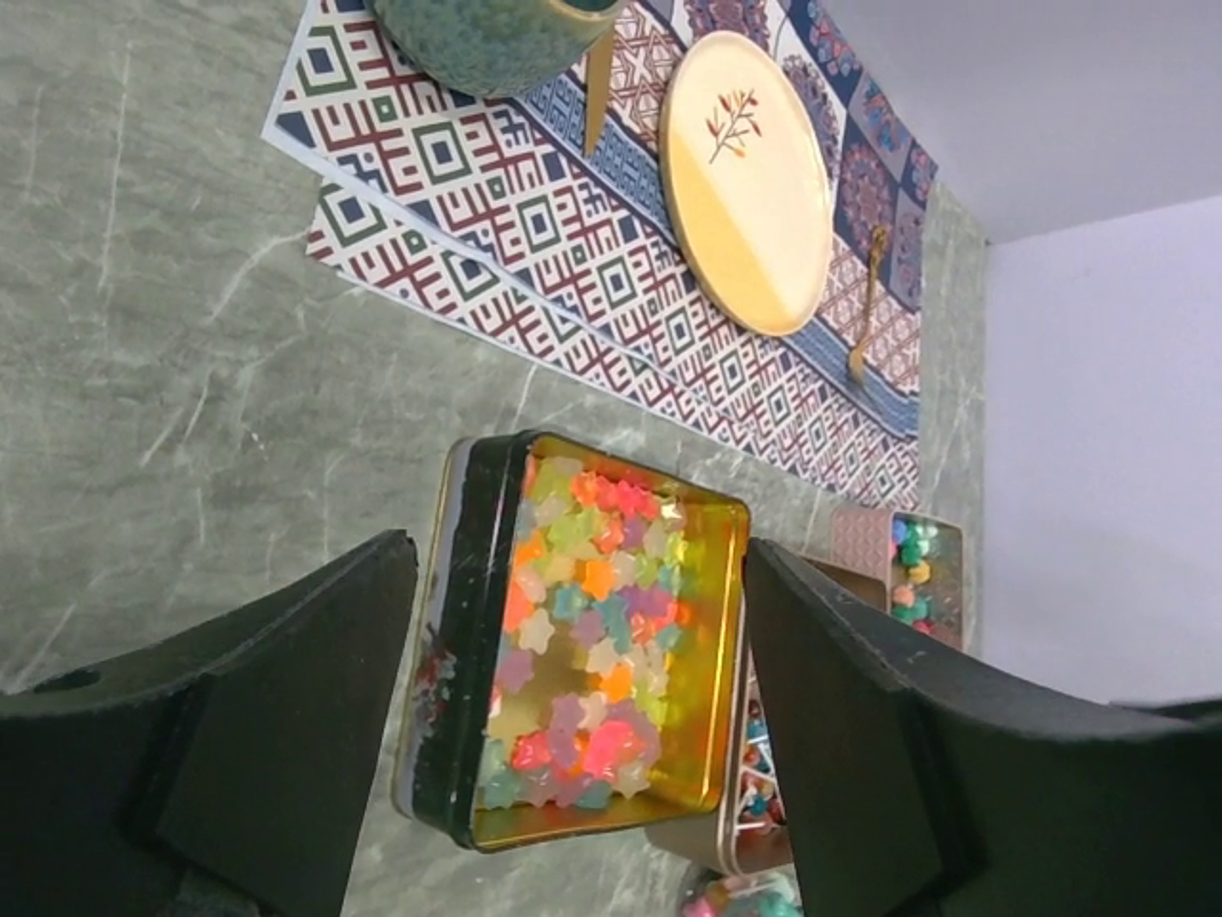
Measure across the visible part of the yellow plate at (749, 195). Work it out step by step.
Actual size ~ 20.5 cm
Opposite edges: (701, 38), (791, 331)
Apparent size = sqrt((791 - 701)**2 + (331 - 38)**2) = 307 px
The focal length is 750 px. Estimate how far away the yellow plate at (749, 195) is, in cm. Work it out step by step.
Distance from the camera = focal length * actual size / apparent size = 750 * 20.5 / 307 = 50.1 cm
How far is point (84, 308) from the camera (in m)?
0.242
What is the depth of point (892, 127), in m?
0.725
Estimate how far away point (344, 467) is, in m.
0.306
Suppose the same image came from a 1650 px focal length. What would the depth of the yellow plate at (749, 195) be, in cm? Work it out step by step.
Distance from the camera = focal length * actual size / apparent size = 1650 * 20.5 / 307 = 110.2 cm
